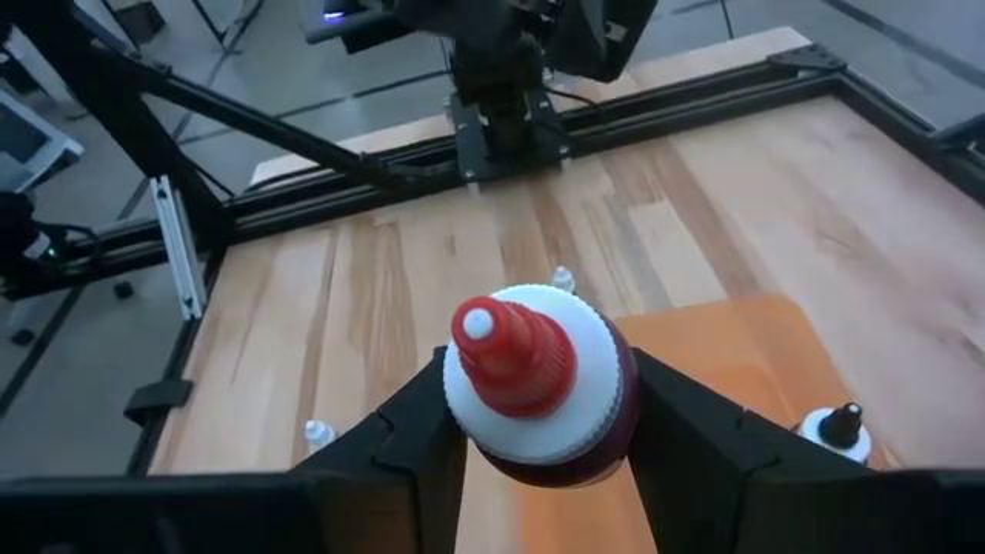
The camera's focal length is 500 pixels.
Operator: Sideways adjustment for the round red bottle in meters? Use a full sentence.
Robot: For the fingers to line up with the round red bottle, the hand should shift 0.004 metres to the left.
